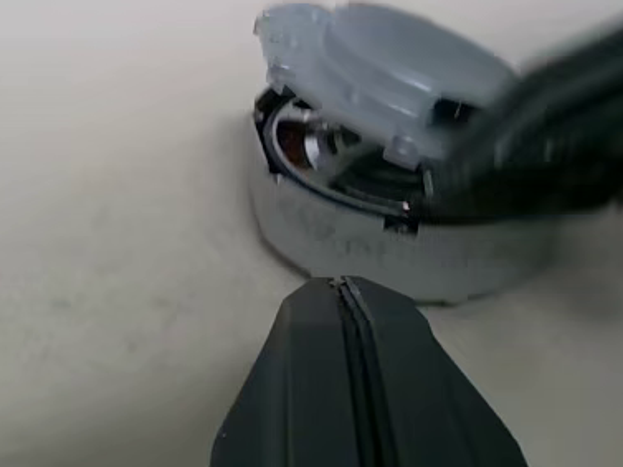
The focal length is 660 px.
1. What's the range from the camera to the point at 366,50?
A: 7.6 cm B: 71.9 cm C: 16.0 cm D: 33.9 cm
C
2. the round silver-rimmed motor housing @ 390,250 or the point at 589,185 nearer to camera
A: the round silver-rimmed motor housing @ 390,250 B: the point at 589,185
B
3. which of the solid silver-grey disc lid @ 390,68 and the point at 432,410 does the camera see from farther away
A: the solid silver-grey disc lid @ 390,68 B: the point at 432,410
A
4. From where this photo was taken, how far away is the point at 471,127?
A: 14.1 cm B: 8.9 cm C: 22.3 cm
A
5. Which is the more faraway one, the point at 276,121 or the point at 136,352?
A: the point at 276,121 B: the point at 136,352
A
